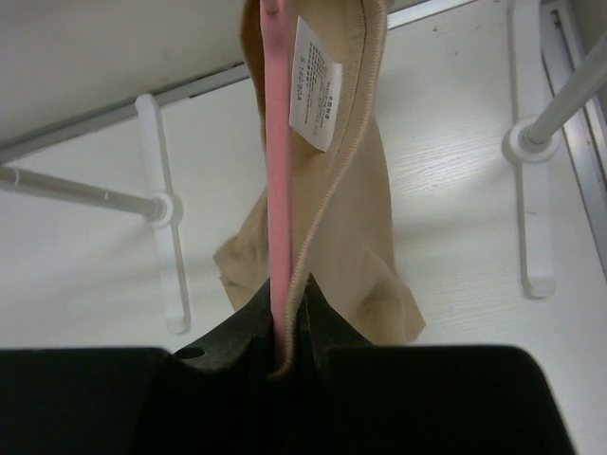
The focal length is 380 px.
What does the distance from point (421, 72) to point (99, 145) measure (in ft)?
1.716

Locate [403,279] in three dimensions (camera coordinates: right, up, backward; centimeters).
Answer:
(13.0, -6.5, -49.6)

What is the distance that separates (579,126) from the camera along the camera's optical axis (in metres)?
0.456

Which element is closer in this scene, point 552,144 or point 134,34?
point 552,144

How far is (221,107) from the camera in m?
0.574

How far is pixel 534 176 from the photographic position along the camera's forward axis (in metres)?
0.448

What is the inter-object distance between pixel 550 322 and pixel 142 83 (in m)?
0.667

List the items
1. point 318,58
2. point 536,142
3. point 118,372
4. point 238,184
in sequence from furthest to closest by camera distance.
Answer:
1. point 238,184
2. point 536,142
3. point 318,58
4. point 118,372

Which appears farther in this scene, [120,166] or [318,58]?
[120,166]

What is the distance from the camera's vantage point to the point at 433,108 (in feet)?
1.634

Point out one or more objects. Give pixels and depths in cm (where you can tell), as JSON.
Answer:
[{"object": "hanger", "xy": [276, 171]}, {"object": "white label", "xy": [316, 81], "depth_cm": 11.3}]

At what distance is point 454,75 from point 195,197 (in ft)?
1.334

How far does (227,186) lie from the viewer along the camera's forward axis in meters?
0.564

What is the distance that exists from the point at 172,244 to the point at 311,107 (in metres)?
0.497

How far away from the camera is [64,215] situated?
2.082 ft

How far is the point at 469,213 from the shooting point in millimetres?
481

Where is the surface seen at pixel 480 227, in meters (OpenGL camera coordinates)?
(0.224, 0.003, -0.477)

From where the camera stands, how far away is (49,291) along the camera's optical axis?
0.633 metres
